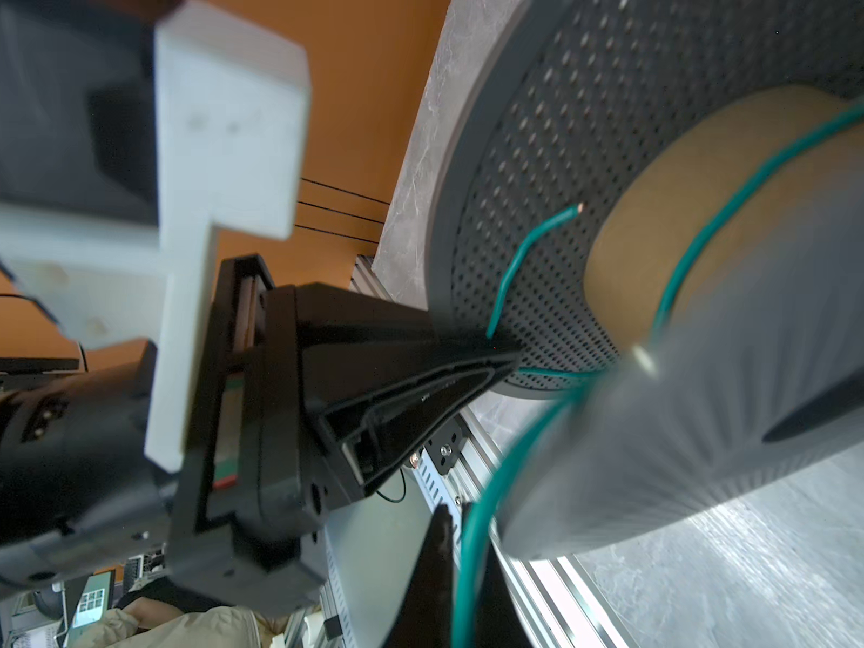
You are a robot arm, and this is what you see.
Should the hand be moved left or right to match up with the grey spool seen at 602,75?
right
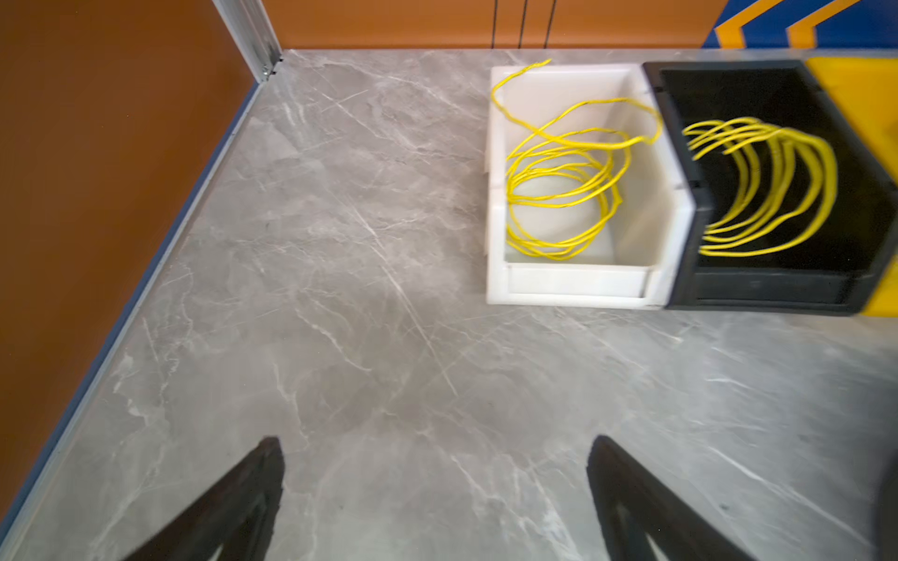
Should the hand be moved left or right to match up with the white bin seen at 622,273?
right
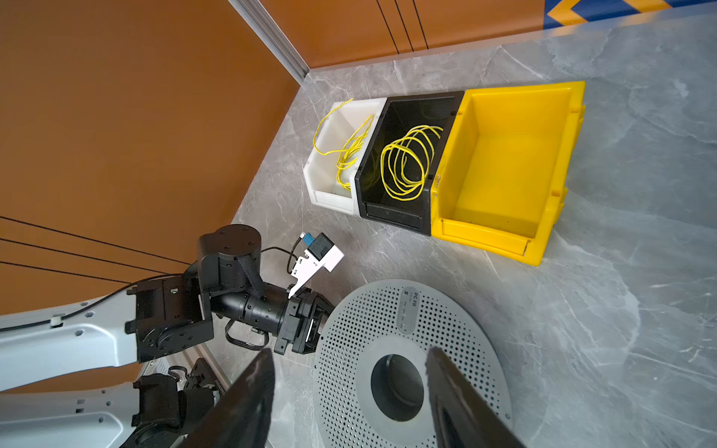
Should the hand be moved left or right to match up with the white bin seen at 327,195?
left
